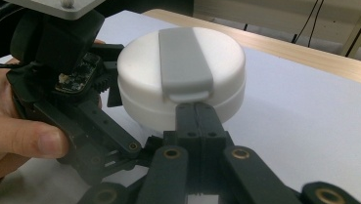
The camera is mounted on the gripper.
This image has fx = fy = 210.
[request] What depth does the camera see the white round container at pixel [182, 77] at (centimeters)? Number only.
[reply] 9.0
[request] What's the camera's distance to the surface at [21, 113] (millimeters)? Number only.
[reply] 133
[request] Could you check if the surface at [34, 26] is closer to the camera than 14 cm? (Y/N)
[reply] Y
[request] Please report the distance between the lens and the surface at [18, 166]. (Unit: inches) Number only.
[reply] 6.3
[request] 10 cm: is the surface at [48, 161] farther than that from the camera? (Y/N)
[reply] Y
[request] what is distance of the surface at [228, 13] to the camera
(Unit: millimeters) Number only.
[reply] 1486
